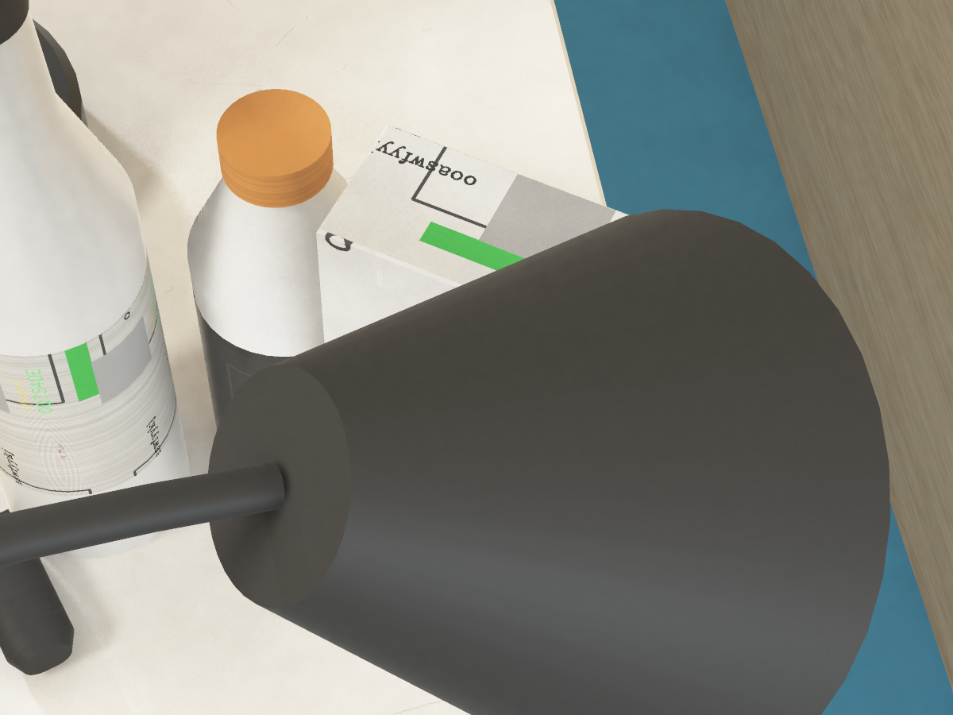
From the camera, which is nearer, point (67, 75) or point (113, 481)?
point (113, 481)

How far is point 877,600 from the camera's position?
135.6cm

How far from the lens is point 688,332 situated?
12.48 inches

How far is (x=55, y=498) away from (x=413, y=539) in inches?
11.29

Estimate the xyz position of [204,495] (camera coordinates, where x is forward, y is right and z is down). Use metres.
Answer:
(0.290, -0.043, 0.022)

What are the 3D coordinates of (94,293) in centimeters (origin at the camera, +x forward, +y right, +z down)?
(47.8, -10.0, -1.7)

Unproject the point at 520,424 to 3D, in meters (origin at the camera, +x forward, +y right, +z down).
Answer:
(0.297, 0.007, 0.011)

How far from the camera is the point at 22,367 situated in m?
0.49

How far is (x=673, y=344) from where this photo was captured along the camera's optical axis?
0.31 meters

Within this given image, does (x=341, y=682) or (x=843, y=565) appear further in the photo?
(x=341, y=682)

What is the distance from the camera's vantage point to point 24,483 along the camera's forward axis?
548 millimetres

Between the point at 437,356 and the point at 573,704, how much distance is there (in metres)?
0.07

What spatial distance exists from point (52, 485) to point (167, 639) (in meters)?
0.06

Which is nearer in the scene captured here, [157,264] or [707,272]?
[707,272]

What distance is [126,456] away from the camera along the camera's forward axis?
1.780ft

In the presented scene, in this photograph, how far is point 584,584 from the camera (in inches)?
11.82

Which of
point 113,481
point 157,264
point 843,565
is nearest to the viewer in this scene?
point 843,565

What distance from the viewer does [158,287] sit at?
2.109 ft

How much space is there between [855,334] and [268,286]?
3.308 ft

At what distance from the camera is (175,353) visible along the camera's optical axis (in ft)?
2.06

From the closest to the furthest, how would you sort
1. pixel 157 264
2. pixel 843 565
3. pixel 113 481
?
1. pixel 843 565
2. pixel 113 481
3. pixel 157 264

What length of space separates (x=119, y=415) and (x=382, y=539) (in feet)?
0.83

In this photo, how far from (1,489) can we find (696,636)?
331 millimetres
